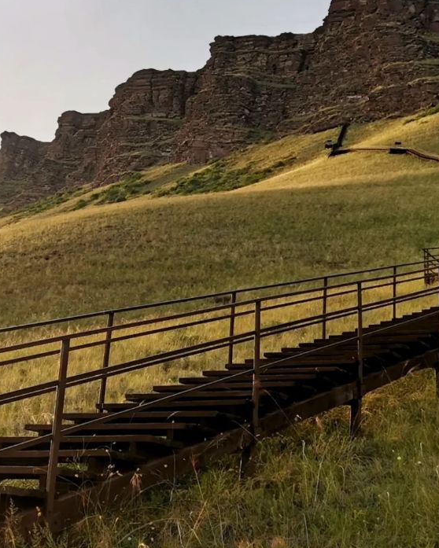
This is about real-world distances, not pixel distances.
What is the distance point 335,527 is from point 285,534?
0.36 meters

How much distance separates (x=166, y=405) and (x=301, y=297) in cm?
1588

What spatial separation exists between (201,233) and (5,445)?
3060 cm

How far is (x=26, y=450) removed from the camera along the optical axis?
570 cm

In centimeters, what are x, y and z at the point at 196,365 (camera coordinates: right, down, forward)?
(-49, 179, 1271)

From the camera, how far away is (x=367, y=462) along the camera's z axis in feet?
20.4

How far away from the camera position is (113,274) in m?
29.5

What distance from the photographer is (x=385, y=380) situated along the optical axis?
816 cm

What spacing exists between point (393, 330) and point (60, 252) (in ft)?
87.8

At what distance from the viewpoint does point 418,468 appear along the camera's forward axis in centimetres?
581

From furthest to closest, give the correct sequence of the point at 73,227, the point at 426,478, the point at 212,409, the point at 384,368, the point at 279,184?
the point at 279,184 > the point at 73,227 > the point at 384,368 > the point at 212,409 > the point at 426,478

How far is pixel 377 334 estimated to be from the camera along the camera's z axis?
952 cm

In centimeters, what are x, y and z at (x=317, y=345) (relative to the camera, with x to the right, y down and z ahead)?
(143, 103, 965)

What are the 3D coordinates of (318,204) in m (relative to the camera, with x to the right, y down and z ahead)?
(6.49, -4.74, 41.84)

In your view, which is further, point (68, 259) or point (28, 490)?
point (68, 259)

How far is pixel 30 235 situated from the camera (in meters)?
41.0

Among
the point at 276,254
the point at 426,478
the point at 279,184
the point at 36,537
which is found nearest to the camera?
the point at 36,537

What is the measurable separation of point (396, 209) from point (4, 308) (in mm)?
23923

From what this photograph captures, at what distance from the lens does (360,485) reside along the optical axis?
5588 mm

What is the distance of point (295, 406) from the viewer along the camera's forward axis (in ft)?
22.4

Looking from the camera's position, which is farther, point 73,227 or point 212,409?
point 73,227

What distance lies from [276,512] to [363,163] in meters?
61.5

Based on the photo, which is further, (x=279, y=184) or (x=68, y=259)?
(x=279, y=184)
